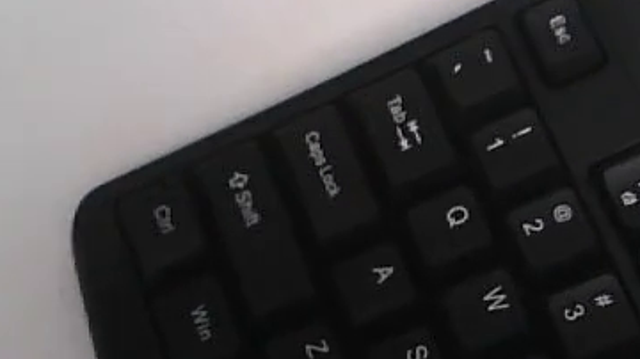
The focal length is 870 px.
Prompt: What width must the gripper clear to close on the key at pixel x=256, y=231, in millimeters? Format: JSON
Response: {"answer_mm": 15}

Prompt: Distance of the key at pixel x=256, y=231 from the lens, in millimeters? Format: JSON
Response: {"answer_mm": 187}

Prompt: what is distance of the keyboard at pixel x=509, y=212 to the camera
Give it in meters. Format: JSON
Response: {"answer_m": 0.179}

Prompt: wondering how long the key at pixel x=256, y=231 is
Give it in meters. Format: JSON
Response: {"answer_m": 0.039}

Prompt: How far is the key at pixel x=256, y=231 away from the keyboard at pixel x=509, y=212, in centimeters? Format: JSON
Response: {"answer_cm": 5.4}

